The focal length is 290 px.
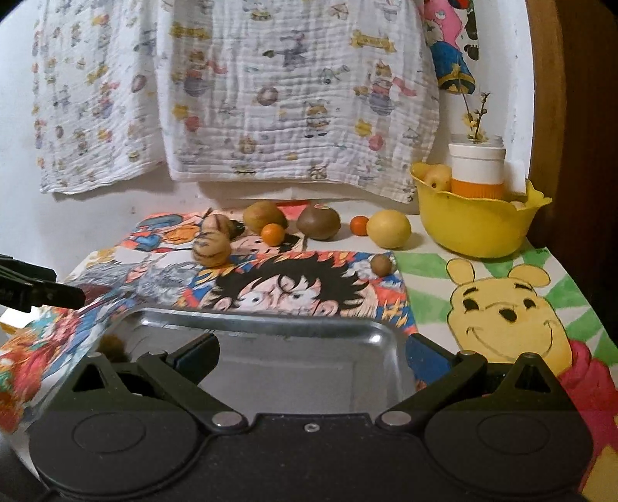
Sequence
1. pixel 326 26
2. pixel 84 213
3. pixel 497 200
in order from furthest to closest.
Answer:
pixel 84 213 → pixel 326 26 → pixel 497 200

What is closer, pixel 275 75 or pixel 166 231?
pixel 275 75

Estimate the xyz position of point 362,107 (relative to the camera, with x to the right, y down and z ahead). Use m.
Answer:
(0.078, -0.250, 0.399)

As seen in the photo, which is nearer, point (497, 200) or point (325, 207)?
point (497, 200)

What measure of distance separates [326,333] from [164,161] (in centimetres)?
47.4

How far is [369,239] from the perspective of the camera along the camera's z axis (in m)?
0.435

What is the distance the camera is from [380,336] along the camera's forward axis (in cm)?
24.7

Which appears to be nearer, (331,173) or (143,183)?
(331,173)

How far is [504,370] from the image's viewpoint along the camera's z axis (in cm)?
7.4

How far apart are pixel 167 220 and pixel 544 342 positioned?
0.648m

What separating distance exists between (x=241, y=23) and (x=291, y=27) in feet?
0.286

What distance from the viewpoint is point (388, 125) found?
16.09 inches

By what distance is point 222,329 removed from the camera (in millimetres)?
275

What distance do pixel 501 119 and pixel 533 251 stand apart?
249 mm

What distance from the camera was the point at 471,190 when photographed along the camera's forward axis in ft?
1.087

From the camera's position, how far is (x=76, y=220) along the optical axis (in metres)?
0.599

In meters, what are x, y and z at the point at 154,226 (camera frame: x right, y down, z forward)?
(-0.319, -0.080, 0.515)

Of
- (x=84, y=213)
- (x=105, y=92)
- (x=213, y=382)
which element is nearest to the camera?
(x=213, y=382)

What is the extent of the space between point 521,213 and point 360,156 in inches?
10.45

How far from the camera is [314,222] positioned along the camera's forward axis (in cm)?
42.4

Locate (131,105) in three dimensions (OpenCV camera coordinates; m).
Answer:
(-0.348, -0.309, 0.409)

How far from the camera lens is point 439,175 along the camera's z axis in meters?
0.383

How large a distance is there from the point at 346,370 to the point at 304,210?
0.899 feet
